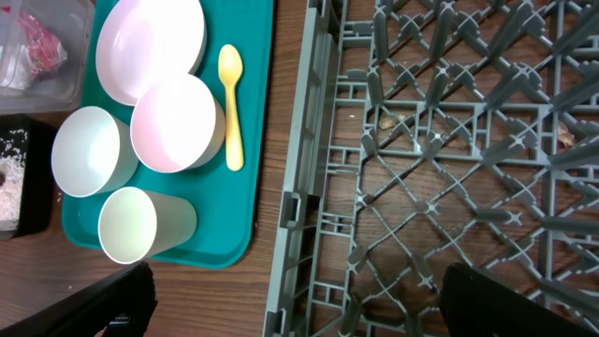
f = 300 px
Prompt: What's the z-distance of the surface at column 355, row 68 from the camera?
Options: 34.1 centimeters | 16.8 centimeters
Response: 34.1 centimeters

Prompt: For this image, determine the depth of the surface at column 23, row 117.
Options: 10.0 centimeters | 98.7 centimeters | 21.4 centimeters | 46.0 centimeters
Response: 46.0 centimeters

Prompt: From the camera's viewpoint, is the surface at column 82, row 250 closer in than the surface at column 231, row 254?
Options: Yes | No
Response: No

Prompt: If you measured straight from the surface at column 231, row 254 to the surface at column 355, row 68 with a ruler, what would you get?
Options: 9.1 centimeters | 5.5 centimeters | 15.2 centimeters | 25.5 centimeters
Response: 25.5 centimeters

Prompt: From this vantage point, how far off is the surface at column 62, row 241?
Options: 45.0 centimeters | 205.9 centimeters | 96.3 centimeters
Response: 45.0 centimeters

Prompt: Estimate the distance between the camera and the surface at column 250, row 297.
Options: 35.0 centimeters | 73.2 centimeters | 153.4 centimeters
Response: 35.0 centimeters

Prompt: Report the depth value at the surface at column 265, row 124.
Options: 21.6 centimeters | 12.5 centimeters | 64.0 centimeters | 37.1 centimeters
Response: 37.1 centimeters

